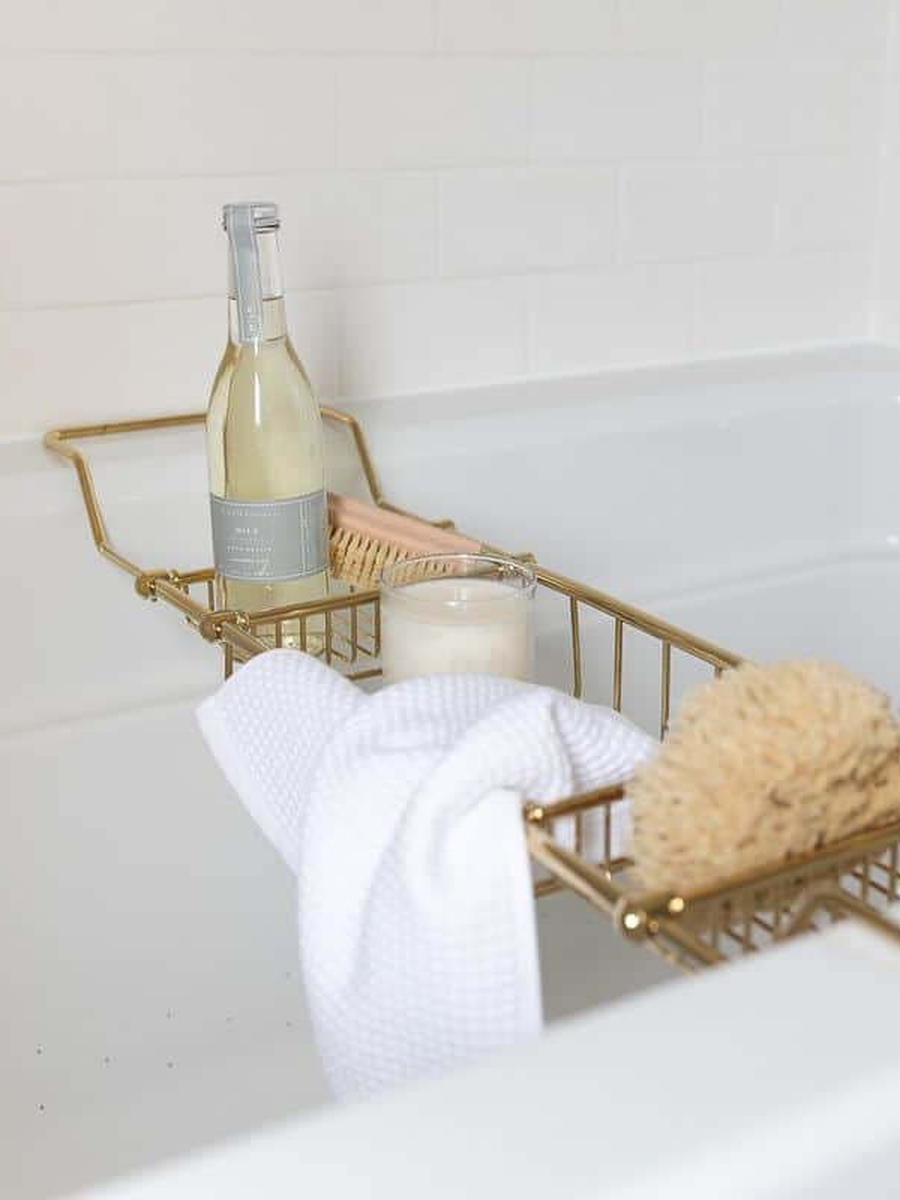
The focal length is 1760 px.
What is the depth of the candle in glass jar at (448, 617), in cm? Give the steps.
Edge pixels: (379, 617), (534, 617)
Physical span across the view ≈ 8.0 cm
Apparent span = 534 − 379 = 155 px
Depth = focal length × physical span ÷ apparent span = 1760 × 8.0 ÷ 155 = 90.8 cm
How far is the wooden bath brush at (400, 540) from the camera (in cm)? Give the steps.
Edge pixels: (328, 500), (482, 550)
Physical span across the view ≈ 10.2 cm
Apparent span = √((482 − 328)² + (550 − 500)²) = 162 px
Depth = focal length × physical span ÷ apparent span = 1760 × 10.2 ÷ 162 = 110.8 cm
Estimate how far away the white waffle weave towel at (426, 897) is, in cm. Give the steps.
Edge pixels: (205, 744), (654, 744)
Physical span across the view ≈ 16.9 cm
Apparent span = 654 − 205 = 449 px
Depth = focal length × physical span ÷ apparent span = 1760 × 16.9 ÷ 449 = 66.2 cm
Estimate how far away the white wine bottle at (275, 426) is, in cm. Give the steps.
Edge pixels: (261, 203), (275, 646)
Physical span across the view ≈ 26.0 cm
Apparent span = √((275 − 261)² + (646 − 203)²) = 443 px
Depth = focal length × physical span ÷ apparent span = 1760 × 26.0 ÷ 443 = 103.3 cm
